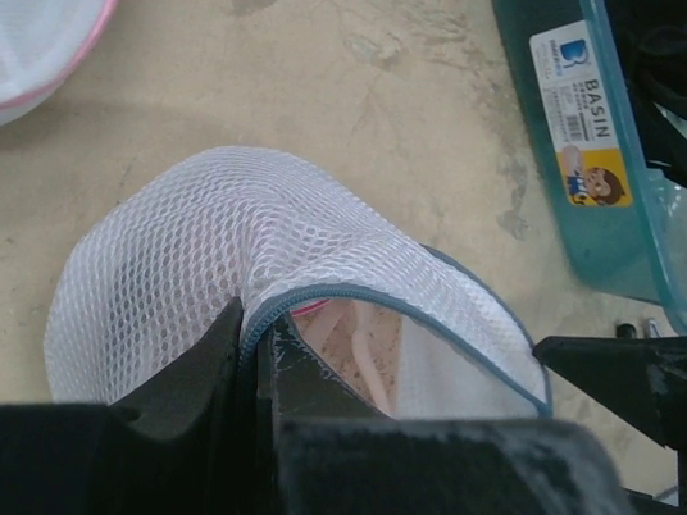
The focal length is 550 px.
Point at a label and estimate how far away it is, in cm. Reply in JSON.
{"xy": [564, 57], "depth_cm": 35.9}
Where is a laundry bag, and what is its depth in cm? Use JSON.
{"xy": [244, 227], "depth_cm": 15.9}
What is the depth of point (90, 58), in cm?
25.3
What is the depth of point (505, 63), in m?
0.408
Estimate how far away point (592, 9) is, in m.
0.321
